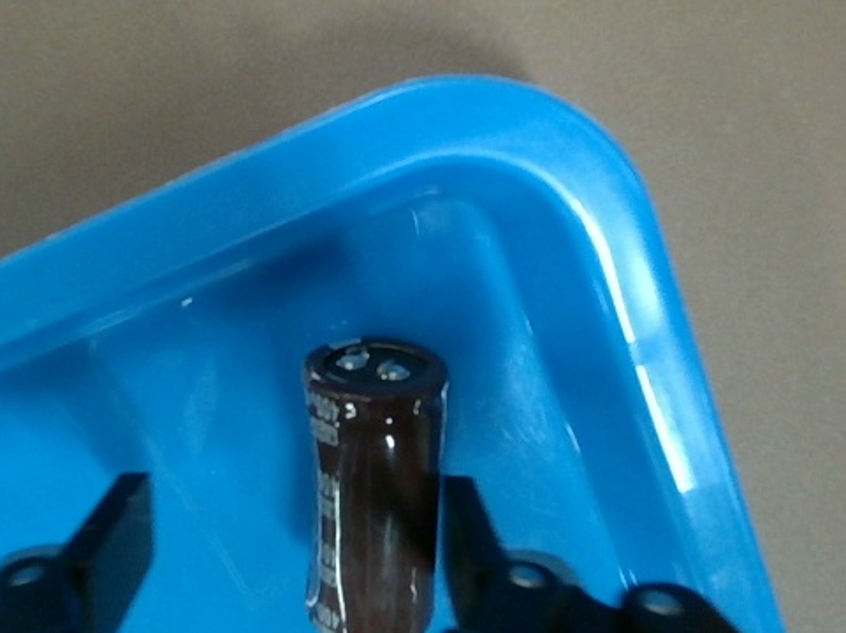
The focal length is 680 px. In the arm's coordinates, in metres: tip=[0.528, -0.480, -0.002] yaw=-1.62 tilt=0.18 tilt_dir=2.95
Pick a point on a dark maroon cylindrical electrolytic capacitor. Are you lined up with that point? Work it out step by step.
Dark maroon cylindrical electrolytic capacitor: at (373, 391)
Spot straight below the gripper: (296, 518)
Error right in the image ~ 0.019 m
Error up in the image ~ 0.047 m
Image right, in the arm's axes = (cos(yaw), sin(yaw)) = (cos(-1.62), sin(-1.62)) = (-0.049, -0.999)
Image up, in the arm's axes = (-sin(yaw), cos(yaw)) = (0.999, -0.049)
Move = error right * image right + error up * image up = 0.019 * (-0.049, -0.999) + 0.047 * (0.999, -0.049) = (0.046, -0.021) m
New position = tip + move = (0.528, -0.480) + (0.046, -0.021) = (0.574, -0.501) m
Distance to move = sqrt(0.046**2 + (-0.021)**2) = 0.051 m
Lined up (within 0.02 m)? 0.051 >= 0.02, so no
